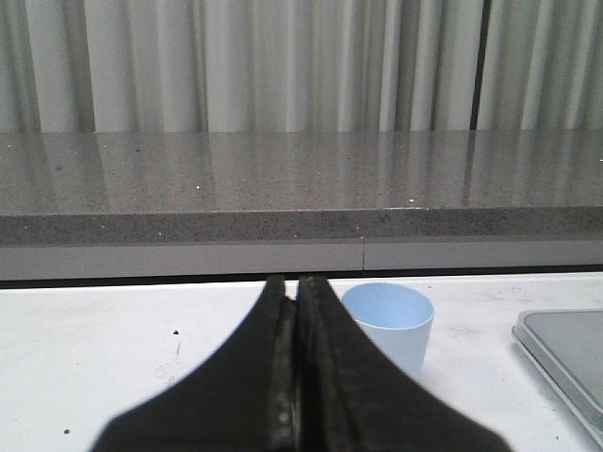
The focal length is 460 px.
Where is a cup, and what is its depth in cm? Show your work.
Pixel: (394, 314)
Endpoints: (362, 283), (426, 346)
Span in pixels = sqrt((426 - 362)^2 + (346 - 283)^2) = 90 px
Real span: about 7.7 cm
Depth = focal length * real span / span in pixels = 460 * 7.7 / 90 = 39.4 cm
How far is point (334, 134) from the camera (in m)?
1.137
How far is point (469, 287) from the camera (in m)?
0.579
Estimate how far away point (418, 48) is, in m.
1.131
